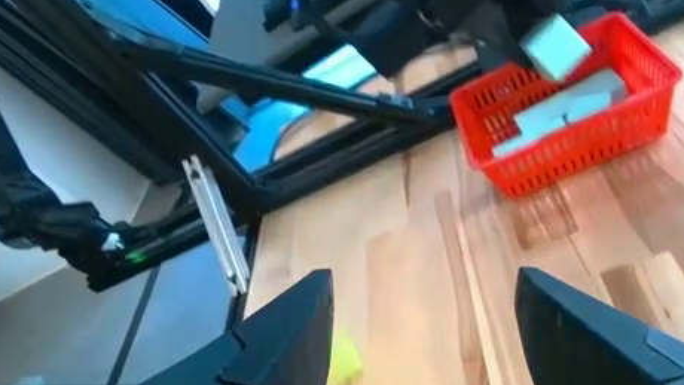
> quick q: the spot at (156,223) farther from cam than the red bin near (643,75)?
yes
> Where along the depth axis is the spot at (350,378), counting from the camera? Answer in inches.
The estimated depth of the spot at (350,378) from the camera is 14.1 in.
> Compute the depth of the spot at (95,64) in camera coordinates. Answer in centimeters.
The estimated depth of the spot at (95,64) from the camera is 45.1 cm.
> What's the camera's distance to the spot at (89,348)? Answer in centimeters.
The spot at (89,348) has a depth from the camera of 232.5 cm.
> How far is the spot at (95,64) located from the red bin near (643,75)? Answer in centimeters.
From the spot at (95,64) to the red bin near (643,75) it is 45.7 cm.
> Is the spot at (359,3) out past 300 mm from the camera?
yes
